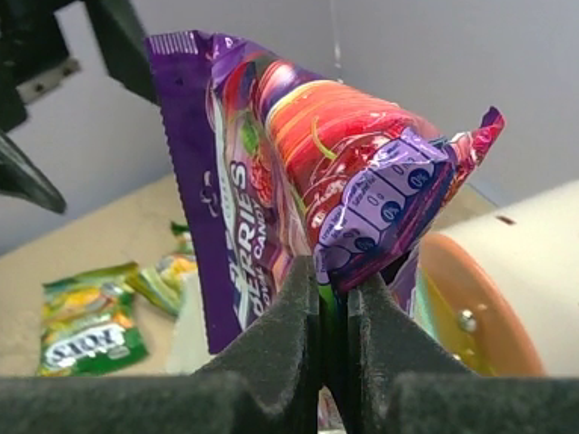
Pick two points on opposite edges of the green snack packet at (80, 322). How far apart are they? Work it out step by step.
Actual size: about 11.9 cm
Edge pixels: (43, 328), (131, 316)
Size in pixels = sqrt((131 - 43)^2 + (328 - 316)^2) = 89 px
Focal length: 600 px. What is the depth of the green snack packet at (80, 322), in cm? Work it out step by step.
Distance = focal length * actual size / size in pixels = 600 * 11.9 / 89 = 80.2 cm
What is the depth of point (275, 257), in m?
0.160
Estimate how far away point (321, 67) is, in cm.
108.8
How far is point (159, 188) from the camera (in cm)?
96.2
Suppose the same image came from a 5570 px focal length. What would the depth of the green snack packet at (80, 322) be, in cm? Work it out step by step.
Distance = focal length * actual size / size in pixels = 5570 * 11.9 / 89 = 744.8 cm
